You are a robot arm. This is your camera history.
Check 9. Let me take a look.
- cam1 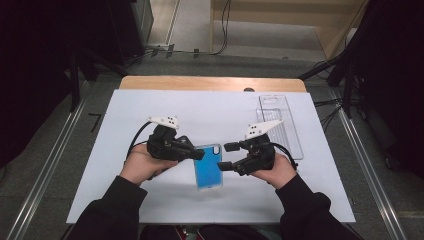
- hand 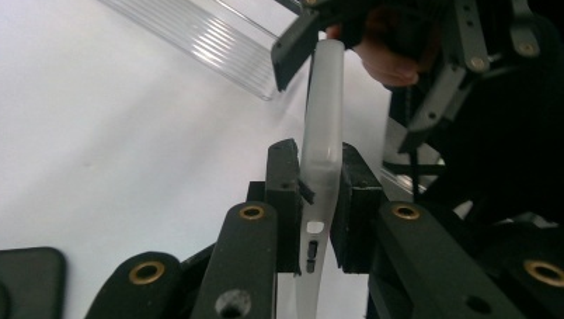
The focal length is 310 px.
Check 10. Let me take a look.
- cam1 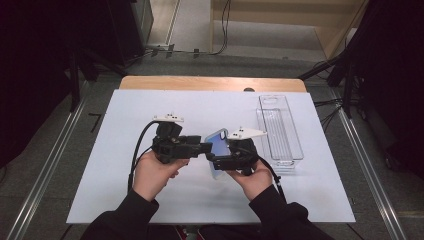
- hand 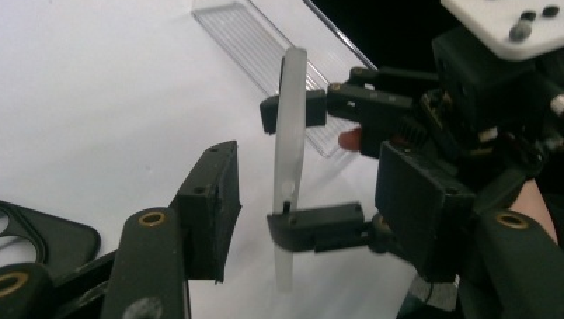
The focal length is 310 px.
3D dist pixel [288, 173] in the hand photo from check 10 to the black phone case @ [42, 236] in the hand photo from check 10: 0.169 meters
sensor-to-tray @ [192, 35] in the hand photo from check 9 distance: 0.350 meters
